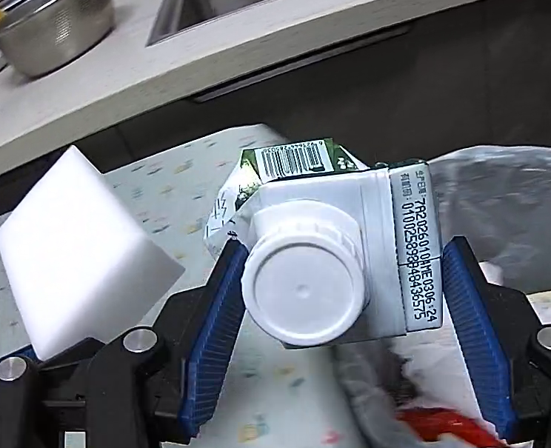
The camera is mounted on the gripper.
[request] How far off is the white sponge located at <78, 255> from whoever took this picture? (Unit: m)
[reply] About 0.173 metres from the camera.
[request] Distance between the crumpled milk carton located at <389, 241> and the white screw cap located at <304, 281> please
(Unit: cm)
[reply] The distance is about 2.6 centimetres.
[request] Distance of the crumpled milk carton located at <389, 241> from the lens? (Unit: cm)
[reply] I'd estimate 11.0 centimetres.
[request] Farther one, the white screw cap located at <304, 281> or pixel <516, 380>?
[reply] The white screw cap located at <304, 281> is further away.
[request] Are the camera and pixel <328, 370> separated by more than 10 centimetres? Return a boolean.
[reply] True
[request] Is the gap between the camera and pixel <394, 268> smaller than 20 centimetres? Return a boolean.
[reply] True
